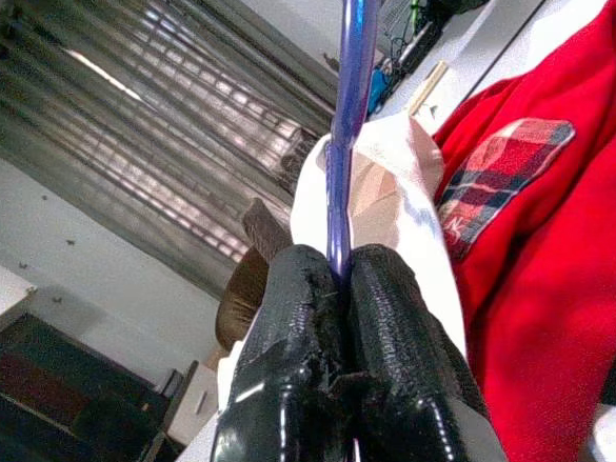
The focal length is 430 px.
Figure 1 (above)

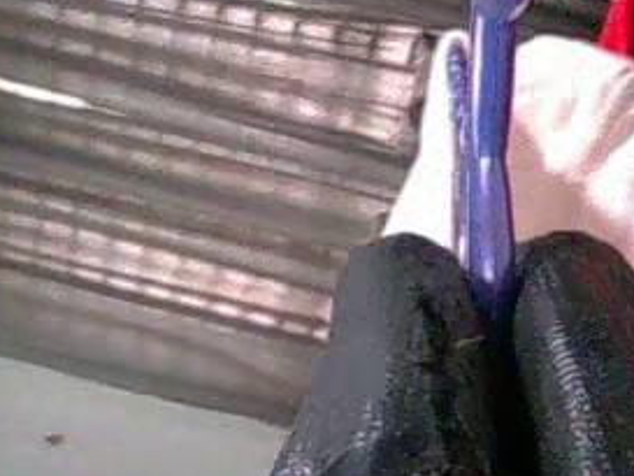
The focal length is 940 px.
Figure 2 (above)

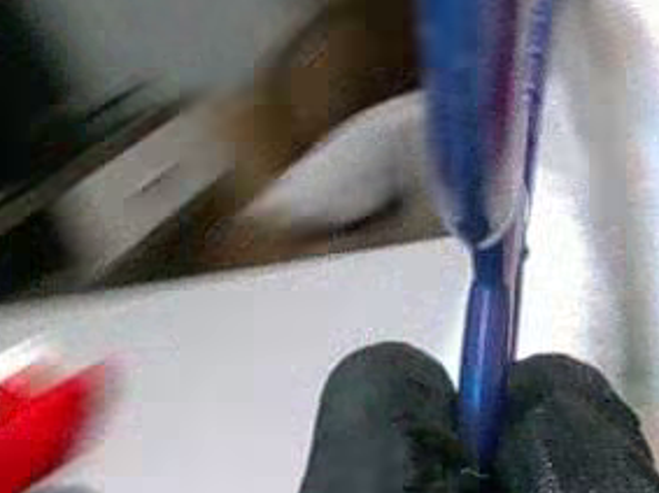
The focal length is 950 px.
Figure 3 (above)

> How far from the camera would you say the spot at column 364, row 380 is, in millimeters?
Roughly 81mm from the viewpoint.
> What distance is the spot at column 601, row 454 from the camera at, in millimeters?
Its depth is about 71mm.
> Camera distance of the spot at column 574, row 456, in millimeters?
The spot at column 574, row 456 sits about 71mm away.
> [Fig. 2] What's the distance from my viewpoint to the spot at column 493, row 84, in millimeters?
Estimated at 87mm.
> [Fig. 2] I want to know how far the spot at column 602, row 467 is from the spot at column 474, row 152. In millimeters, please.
Approximately 37mm.
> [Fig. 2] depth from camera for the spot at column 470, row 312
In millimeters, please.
I'd estimate 80mm.
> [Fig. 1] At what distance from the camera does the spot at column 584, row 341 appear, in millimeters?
Looks like 158mm.
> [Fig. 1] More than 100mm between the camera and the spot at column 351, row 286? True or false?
False
